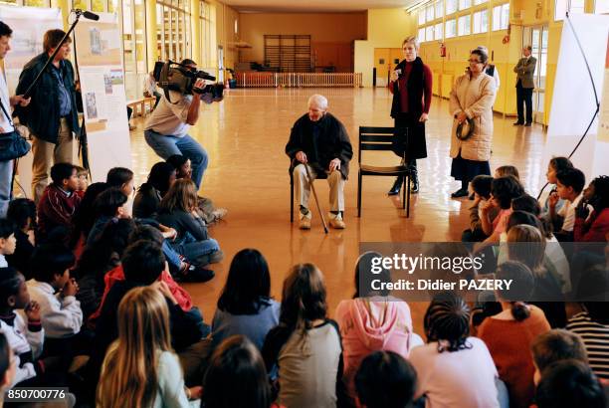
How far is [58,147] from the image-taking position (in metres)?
5.60

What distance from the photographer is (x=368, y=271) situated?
103 inches

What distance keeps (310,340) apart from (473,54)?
4.72 metres

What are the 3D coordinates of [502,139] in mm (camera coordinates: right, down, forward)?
(3356, -1091, 10883)

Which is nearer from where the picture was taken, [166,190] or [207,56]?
[166,190]

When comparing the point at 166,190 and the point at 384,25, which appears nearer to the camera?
the point at 166,190

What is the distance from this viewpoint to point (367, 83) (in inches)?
1296

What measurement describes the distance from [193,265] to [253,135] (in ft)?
23.8

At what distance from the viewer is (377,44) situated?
33.1m

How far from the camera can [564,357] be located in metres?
1.92

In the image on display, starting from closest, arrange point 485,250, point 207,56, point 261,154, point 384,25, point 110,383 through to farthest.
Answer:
1. point 110,383
2. point 485,250
3. point 261,154
4. point 207,56
5. point 384,25

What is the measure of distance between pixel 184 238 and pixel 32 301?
71.0 inches

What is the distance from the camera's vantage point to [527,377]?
2354 millimetres

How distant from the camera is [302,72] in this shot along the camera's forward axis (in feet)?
121

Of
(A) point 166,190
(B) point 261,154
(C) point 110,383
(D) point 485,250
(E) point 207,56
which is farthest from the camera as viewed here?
(E) point 207,56

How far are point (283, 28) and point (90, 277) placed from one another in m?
35.0

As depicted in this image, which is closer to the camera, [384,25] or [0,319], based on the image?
[0,319]

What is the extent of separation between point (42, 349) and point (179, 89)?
136 inches

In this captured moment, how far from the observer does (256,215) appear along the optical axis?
582cm

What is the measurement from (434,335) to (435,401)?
21 centimetres

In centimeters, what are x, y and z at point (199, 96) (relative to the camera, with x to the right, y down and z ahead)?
(-92, -95, 562)

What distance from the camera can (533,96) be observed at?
14.9m

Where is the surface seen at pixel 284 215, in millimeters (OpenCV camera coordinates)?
(-185, 104, 5824)
